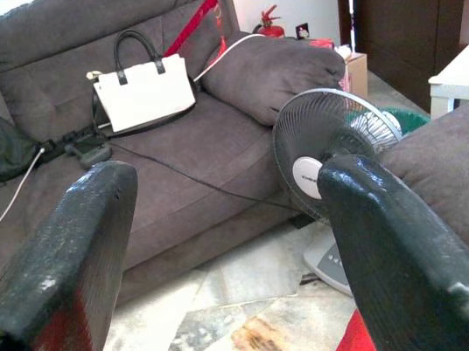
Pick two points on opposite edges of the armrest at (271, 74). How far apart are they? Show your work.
Actual size ~ 31.3 cm
Edges: (225, 101), (318, 48)
Size in the image = sqrt((318 - 225)**2 + (101 - 48)**2) = 107 px
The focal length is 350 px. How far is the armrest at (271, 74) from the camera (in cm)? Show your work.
Depth = focal length * actual size / size in the image = 350 * 31.3 / 107 = 102.4 cm
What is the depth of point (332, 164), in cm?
9.8
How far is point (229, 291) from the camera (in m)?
1.053
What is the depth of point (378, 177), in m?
0.081
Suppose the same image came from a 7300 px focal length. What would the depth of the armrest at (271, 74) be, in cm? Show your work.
Depth = focal length * actual size / size in the image = 7300 * 31.3 / 107 = 2135.4 cm
